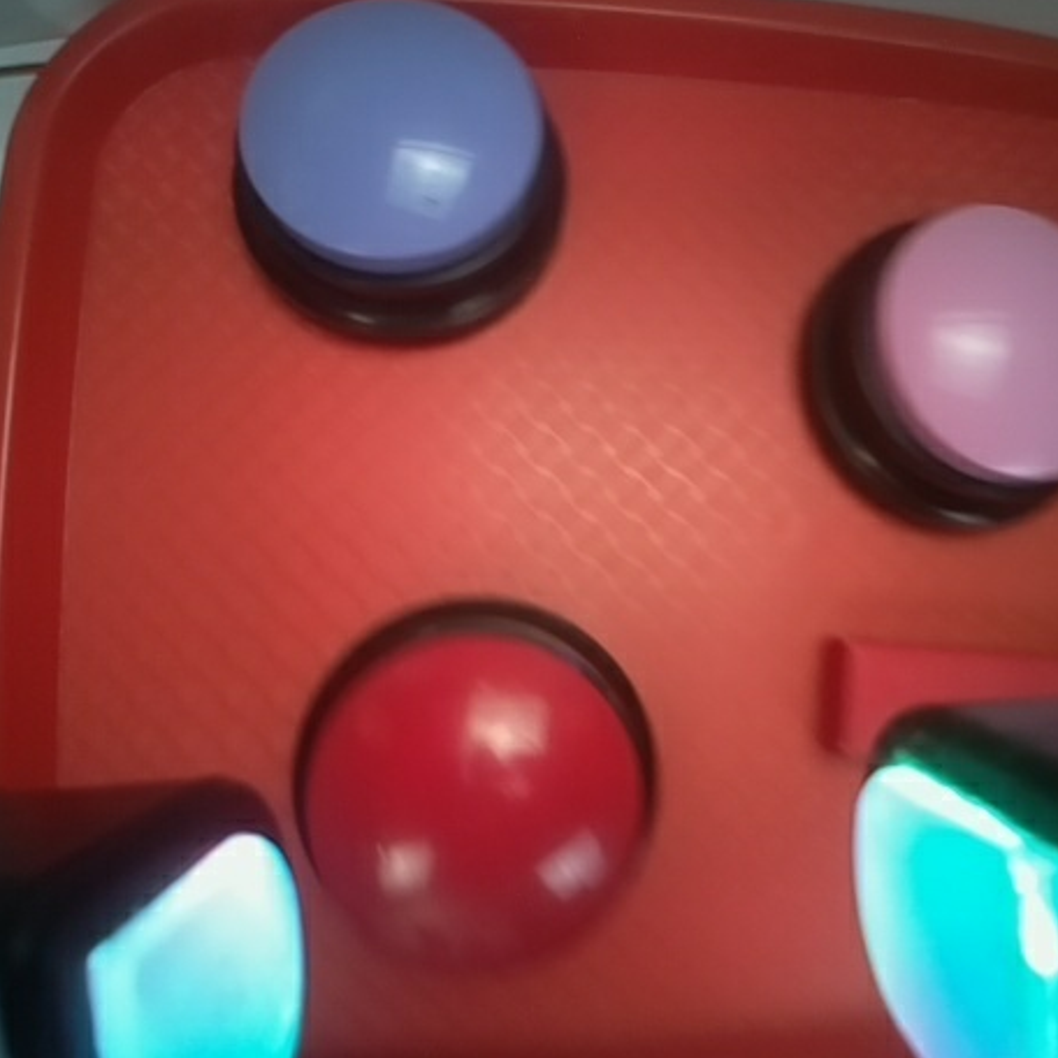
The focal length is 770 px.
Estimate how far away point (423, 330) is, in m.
0.20
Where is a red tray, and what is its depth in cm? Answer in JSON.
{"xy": [221, 488], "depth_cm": 19.5}
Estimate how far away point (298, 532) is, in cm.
19.5
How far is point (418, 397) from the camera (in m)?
0.20
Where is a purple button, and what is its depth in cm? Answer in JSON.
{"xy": [390, 117], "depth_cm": 17.9}
